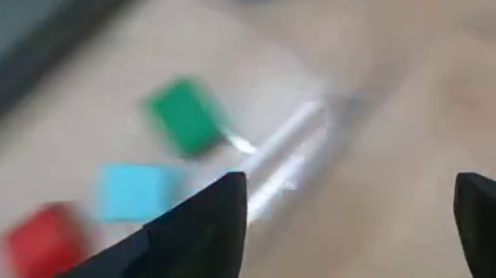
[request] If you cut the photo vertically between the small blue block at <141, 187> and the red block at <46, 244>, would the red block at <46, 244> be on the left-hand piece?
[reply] yes
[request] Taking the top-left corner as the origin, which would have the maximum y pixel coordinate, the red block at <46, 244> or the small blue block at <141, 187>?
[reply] the red block
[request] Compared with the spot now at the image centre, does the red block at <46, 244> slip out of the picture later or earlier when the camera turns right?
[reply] earlier
